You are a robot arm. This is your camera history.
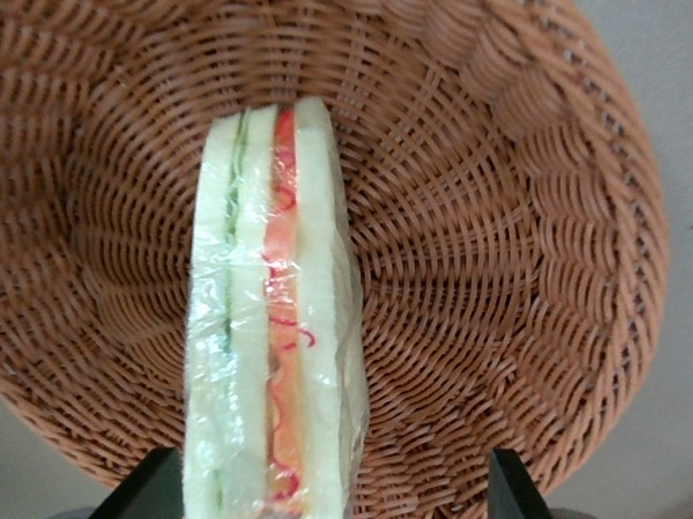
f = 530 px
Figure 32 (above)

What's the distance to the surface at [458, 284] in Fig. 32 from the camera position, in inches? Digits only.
9.3

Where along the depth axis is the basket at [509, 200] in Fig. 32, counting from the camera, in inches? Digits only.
8.6

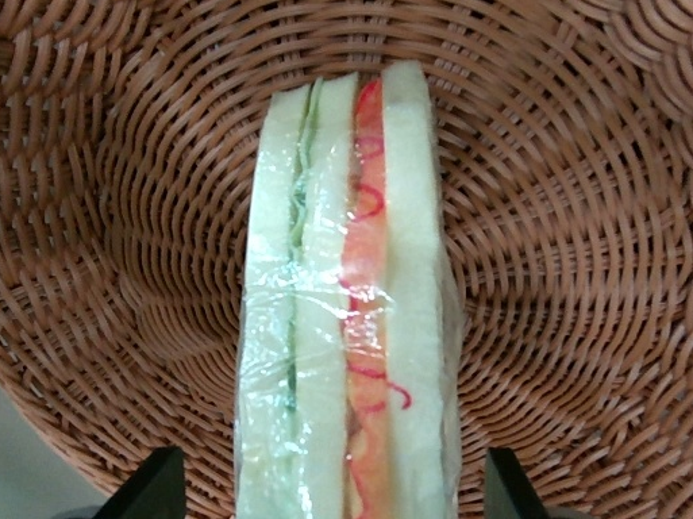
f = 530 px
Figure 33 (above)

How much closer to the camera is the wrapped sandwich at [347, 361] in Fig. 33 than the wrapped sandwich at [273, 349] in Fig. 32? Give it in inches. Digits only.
1.7

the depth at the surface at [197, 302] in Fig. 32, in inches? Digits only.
7.0

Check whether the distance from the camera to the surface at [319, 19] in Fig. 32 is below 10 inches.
yes

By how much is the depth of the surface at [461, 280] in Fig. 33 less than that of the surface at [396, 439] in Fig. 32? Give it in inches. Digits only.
3.3

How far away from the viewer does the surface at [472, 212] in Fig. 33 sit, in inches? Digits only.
7.1

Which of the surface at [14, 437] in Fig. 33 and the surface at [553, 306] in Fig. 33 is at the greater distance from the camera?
surface at [14, 437] in Fig. 33

